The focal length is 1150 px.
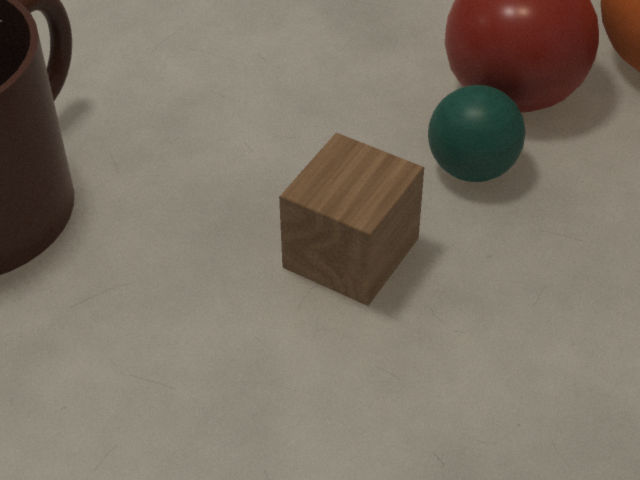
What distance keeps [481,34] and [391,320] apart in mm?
139

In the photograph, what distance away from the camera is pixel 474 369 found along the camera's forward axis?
450 mm

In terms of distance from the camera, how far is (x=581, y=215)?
1.663 ft

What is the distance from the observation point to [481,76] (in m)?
0.52

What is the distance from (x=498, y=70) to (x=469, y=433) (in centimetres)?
17.2

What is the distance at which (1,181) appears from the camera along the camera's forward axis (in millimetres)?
454

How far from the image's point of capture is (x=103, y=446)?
42.8 centimetres

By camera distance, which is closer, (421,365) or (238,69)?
(421,365)

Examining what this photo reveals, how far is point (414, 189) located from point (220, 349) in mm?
101

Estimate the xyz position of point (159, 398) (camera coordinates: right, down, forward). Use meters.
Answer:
(-0.061, 0.061, 0.442)

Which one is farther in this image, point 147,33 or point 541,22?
point 147,33

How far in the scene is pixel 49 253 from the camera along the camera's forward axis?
0.49m

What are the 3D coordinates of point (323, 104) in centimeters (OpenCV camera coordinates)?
(0.2, -6.6, 55.9)

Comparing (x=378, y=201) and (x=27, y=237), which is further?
(x=27, y=237)

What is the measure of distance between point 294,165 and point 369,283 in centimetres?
9.1

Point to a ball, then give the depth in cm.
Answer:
(476, 133), 49.1 cm

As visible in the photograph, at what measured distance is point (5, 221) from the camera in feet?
1.54

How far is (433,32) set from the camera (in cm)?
59.8
